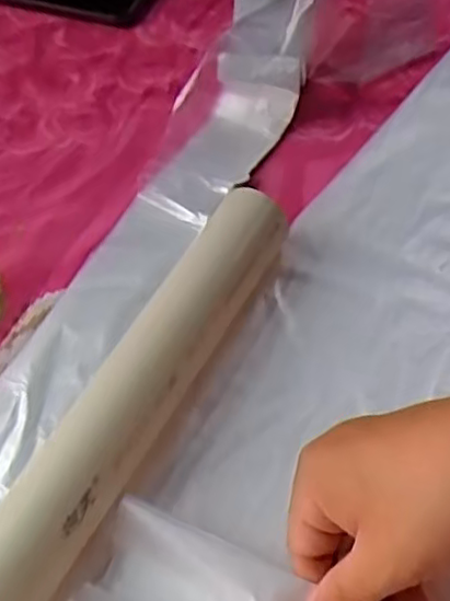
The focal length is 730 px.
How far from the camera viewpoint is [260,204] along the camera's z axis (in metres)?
0.38

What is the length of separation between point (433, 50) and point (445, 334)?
22.7 cm

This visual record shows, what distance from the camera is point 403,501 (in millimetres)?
249

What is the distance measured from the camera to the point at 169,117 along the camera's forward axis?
1.506 feet

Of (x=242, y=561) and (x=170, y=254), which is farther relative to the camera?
(x=170, y=254)

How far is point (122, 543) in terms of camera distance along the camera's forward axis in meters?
0.31

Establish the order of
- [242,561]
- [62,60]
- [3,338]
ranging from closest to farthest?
[242,561]
[3,338]
[62,60]

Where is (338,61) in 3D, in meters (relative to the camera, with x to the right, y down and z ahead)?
(0.074, -0.155, 0.483)

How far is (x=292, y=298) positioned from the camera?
38.4 centimetres

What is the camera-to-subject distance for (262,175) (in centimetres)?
44.1

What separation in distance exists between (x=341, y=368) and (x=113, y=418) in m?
0.12

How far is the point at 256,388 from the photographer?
358 mm

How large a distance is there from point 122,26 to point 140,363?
1.008ft

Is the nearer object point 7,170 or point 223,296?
point 223,296

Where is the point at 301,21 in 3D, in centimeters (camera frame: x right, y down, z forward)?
(4.9, -17.7, 47.3)

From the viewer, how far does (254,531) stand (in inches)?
12.48

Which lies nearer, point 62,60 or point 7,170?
point 7,170

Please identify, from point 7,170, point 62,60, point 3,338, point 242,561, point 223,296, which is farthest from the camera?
point 62,60

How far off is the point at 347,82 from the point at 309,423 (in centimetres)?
23.8

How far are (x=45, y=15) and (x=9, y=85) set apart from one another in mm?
72

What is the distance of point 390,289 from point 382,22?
0.740ft

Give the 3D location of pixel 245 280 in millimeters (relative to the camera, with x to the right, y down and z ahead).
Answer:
(10, -10, 362)

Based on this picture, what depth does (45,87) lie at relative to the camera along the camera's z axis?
0.51 metres
